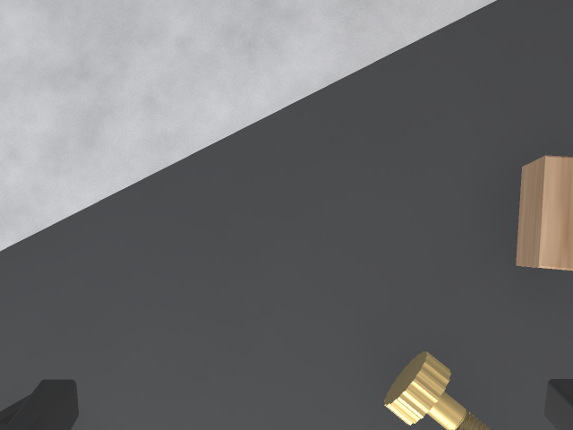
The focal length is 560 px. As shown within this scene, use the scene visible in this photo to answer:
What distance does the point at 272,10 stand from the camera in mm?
361

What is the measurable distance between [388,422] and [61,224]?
244 millimetres

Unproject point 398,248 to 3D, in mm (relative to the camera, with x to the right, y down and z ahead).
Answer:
(68, 20, 341)

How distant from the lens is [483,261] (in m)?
0.336

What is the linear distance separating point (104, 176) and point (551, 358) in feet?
0.972

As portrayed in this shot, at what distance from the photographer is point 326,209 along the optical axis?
347 millimetres

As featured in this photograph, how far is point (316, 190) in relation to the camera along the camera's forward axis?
13.73 inches

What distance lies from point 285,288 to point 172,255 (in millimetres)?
76

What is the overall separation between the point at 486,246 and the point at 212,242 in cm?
16.6

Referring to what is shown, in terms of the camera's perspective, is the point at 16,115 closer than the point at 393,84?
No

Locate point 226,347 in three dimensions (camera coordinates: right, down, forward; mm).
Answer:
(-38, 83, 348)

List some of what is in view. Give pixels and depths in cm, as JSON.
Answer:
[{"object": "bolt", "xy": [428, 396], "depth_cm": 29.8}, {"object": "block", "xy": [564, 213], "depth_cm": 29.4}]

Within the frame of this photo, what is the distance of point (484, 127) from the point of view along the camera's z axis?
1.118 feet

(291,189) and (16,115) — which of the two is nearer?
(291,189)

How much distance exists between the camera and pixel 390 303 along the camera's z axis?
0.339m

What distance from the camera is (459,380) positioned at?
1.090ft

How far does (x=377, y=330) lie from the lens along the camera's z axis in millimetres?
339
